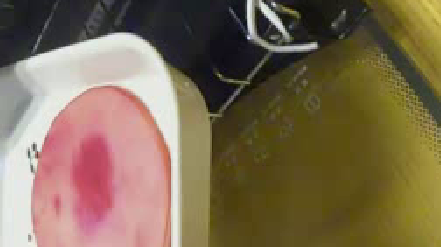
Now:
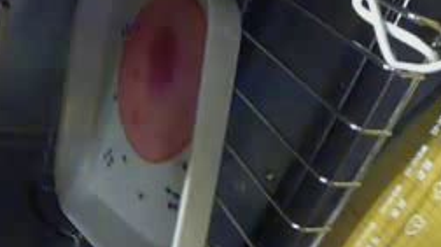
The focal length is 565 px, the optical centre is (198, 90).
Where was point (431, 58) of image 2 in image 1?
[284, 39]
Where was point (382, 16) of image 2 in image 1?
out of view
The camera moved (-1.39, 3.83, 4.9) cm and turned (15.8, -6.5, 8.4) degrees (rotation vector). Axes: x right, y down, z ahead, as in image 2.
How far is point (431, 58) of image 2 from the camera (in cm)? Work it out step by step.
Same point in image 1: (284, 39)
Lens distortion: too large to triangulate
Estimated depth ≈ 15.1 cm
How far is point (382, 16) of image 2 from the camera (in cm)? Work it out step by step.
Same point in image 1: out of view, so can't triangulate
Estimated depth ≈ 16.4 cm
